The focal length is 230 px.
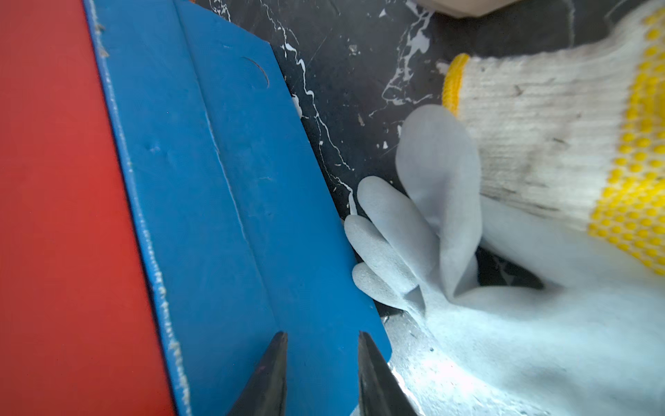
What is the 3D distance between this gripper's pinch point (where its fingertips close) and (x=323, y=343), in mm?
28

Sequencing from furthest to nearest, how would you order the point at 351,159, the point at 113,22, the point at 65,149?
1. the point at 351,159
2. the point at 113,22
3. the point at 65,149

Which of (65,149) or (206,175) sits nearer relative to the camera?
(65,149)

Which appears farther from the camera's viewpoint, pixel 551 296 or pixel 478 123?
pixel 478 123

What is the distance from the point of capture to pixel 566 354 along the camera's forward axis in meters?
0.09

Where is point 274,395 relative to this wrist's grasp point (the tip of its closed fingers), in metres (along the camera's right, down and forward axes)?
(-0.015, -0.001, -0.028)

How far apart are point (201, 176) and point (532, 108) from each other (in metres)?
0.14

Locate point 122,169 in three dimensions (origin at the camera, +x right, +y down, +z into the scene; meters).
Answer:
(-0.075, -0.014, 0.086)

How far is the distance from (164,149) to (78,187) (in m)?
0.03

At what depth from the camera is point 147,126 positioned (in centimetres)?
9.4

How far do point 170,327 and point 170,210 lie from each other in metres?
0.04

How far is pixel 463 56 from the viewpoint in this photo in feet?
0.37

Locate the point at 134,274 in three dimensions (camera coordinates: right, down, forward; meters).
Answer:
(-0.065, 0.020, 0.079)

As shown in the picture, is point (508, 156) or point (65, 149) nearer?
point (65, 149)

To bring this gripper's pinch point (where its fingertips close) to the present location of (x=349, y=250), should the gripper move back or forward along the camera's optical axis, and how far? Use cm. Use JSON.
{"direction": "forward", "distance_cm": 7.8}

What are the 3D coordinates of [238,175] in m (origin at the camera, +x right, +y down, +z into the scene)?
(-0.044, -0.017, 0.121)

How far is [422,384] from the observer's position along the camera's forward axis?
6.53 inches

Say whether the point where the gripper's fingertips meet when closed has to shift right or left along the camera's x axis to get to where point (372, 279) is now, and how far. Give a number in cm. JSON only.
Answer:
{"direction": "right", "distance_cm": 3.2}

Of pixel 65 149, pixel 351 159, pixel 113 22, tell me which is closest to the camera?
pixel 65 149

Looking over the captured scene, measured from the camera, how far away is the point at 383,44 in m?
0.14

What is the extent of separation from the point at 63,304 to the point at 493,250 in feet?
0.49

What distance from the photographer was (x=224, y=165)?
0.12m

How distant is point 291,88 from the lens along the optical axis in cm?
19.6

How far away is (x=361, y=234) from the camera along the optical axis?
153 mm

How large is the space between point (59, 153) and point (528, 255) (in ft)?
0.55

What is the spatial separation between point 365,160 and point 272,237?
0.08 meters

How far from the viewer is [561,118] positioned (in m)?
0.09
